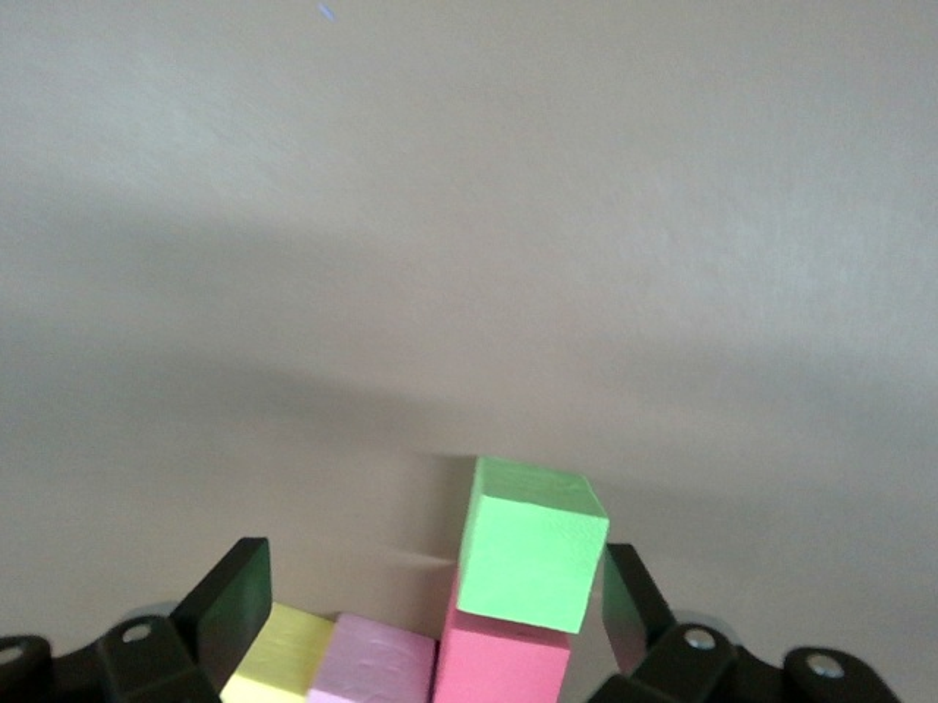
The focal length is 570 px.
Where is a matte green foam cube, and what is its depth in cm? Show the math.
Position in the image: (535, 530)
Opposite edges: (518, 621), (547, 468)
Apparent span = sqrt((547 - 518)**2 + (621 - 468)**2) = 156 px
Physical span ~ 7.7 cm
Distance from the camera = focal length * physical span / apparent span = 570 * 7.7 / 156 = 28.1 cm
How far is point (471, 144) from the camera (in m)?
0.279
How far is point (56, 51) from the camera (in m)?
0.277
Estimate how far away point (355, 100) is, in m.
0.277
